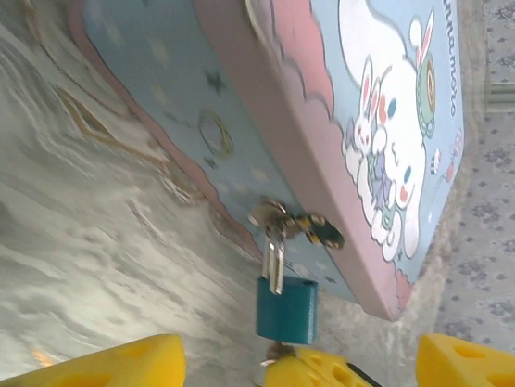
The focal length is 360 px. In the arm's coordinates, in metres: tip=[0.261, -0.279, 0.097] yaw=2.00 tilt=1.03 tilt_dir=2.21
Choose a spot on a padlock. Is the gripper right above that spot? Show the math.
Padlock: pixel (286, 311)
Going straight down, the gripper lands at: (111, 278)
Error right in the image ≈ 0.028 m
Error up in the image ≈ -0.008 m
Image right, in the arm's axes = (cos(yaw), sin(yaw)) = (cos(2.00), sin(2.00)) = (-0.416, 0.909)
Image up, in the arm's axes = (-sin(yaw), cos(yaw)) = (-0.909, -0.416)
Move = error right × image right + error up × image up = 0.028 × (-0.416, 0.909) + (-0.008) × (-0.909, -0.416) = (-0.004, 0.029) m
New position = tip + move = (0.261, -0.279) + (-0.004, 0.029) = (0.257, -0.250) m
Distance to move = √((-0.004)² + 0.029²) = 0.029 m
Lined up (within 0.02 m)? 0.029 ≥ 0.02, so no
